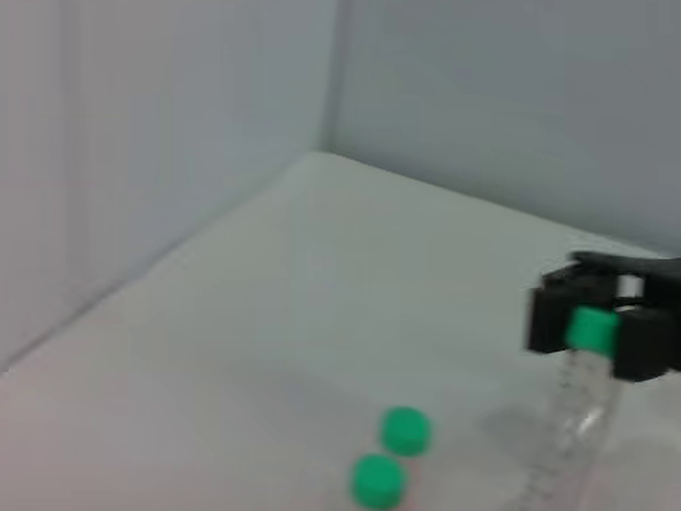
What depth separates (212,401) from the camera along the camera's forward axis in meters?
0.533

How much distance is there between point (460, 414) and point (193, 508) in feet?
0.594

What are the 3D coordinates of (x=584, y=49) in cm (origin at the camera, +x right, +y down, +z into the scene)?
(20.9, -17.6, 75.4)

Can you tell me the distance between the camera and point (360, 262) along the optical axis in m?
0.699

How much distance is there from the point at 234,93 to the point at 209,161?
5.5cm

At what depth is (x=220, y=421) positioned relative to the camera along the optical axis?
51.9cm

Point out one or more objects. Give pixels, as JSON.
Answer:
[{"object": "tube", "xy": [561, 459]}]

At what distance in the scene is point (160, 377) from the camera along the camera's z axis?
0.545 m

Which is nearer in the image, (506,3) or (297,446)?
(297,446)

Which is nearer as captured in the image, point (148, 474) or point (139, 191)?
point (148, 474)

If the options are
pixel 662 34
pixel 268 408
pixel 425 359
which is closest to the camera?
pixel 268 408

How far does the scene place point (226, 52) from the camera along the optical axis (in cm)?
64.6

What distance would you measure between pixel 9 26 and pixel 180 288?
237 mm

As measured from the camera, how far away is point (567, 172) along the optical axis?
808 millimetres

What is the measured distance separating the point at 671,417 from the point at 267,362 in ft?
0.890

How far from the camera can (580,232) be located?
2.638 ft

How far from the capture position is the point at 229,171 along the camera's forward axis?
2.349 feet

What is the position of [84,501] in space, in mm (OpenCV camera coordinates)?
(-130, 126, 456)
